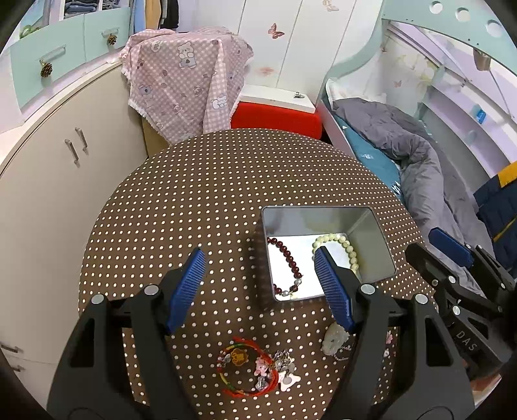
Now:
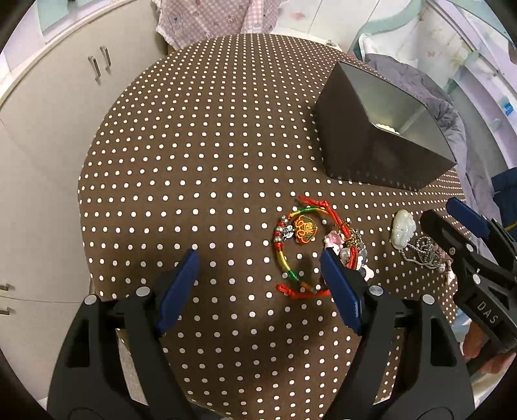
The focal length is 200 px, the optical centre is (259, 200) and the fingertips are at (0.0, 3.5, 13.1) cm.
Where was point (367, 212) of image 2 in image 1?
[298, 332]
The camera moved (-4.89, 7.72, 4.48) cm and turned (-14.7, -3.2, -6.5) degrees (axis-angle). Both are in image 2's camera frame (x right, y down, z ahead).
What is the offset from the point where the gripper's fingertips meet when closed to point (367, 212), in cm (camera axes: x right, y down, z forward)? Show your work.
Match in image 1: (298, 332)
Lens distortion: too large to triangulate
Depth by eye ~ 13.6 cm
Right of the camera ~ 8.3 cm
Down from the camera ~ 0.9 cm
Offset = (right, down, depth) - fingertips = (8.3, 0.9, 13.6) - (0.0, 3.5, 13.1) = (8.3, -2.6, 0.5) cm
Would the fingertips close on that exact spot? no
